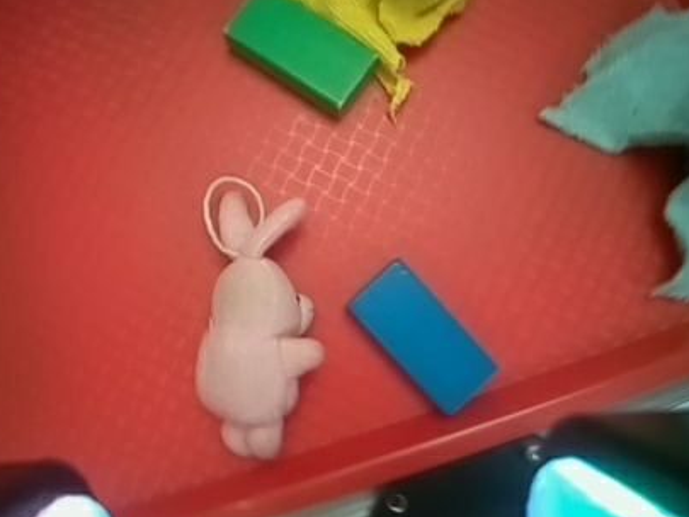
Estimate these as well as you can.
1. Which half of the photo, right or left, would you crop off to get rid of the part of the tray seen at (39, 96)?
left
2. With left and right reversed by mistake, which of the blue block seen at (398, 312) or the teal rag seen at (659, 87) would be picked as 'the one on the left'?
the teal rag
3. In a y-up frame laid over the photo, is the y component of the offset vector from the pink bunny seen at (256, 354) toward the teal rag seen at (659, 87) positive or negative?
positive
